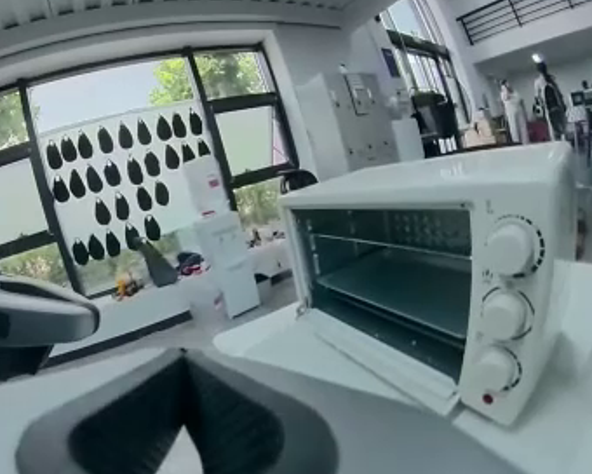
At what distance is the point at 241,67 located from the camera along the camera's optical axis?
268.8cm

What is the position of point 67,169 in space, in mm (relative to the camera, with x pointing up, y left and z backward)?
(617, 1990, -1697)

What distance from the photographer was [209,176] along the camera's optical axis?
1.946 metres

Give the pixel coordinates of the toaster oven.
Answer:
(436,284)

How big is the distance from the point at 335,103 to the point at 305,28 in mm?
1337

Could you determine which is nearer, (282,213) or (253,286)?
(282,213)

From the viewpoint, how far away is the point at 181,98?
91.27 inches

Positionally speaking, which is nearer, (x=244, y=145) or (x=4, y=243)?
(x=4, y=243)

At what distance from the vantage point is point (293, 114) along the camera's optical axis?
9.318ft

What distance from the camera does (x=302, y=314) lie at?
55.5 centimetres

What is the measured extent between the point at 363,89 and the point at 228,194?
180.7 centimetres

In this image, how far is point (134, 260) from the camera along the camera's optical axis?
218.0 centimetres

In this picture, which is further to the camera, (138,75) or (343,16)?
(343,16)

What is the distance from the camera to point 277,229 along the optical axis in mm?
2942

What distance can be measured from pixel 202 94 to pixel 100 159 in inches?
49.61

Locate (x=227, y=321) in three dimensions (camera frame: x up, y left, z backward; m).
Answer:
(-0.707, 0.532, -2.091)

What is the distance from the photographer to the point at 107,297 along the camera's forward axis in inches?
75.54

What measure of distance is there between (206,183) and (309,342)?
1714 millimetres
